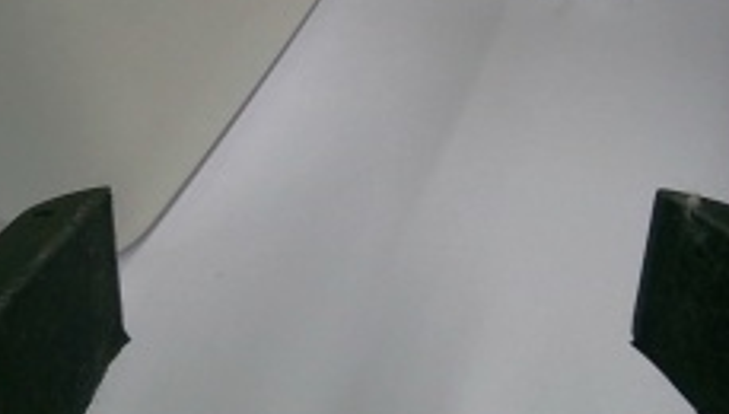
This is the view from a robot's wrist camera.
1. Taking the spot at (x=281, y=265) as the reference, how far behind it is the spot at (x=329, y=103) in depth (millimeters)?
approximately 49 mm
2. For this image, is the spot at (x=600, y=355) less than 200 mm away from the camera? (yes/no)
no
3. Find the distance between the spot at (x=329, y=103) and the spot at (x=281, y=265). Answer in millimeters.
approximately 89 mm
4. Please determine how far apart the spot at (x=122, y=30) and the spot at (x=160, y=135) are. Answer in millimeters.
approximately 60 mm
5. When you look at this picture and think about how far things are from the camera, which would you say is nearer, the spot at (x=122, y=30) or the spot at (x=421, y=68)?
the spot at (x=122, y=30)
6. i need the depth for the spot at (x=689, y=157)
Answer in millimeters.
approximately 327 mm
